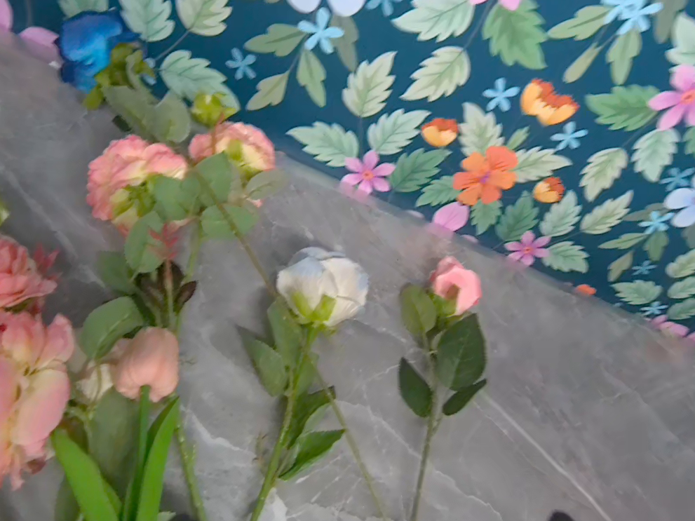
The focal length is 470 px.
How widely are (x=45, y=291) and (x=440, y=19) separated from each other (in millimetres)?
363

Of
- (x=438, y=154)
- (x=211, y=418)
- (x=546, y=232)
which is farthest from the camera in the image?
(x=546, y=232)

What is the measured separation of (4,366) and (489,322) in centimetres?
43.4

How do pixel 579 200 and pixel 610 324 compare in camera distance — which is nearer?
pixel 579 200

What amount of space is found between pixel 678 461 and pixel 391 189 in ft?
1.54

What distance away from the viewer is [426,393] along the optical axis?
42.2cm

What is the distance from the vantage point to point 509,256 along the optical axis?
62.5 cm

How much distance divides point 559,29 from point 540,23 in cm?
2.0

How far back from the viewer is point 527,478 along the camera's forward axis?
430 mm

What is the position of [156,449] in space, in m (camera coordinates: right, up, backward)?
(-0.105, -0.099, -0.267)

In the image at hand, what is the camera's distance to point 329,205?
1.664ft

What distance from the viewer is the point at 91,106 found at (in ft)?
1.39

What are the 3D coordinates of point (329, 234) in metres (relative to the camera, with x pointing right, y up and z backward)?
(-0.016, 0.024, -0.486)

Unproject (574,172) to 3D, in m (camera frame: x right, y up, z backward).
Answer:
(0.262, 0.094, -0.523)

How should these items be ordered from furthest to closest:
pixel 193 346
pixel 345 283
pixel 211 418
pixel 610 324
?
pixel 610 324 > pixel 345 283 > pixel 193 346 > pixel 211 418

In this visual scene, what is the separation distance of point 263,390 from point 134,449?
106mm

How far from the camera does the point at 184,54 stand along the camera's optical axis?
1.521 ft

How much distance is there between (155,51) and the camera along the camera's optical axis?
46.5 centimetres

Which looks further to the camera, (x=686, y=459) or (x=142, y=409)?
(x=686, y=459)

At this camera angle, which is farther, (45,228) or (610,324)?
(610,324)

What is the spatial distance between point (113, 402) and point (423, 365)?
0.27m

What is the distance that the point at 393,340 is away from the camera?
1.464 ft

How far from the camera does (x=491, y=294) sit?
54.4 cm
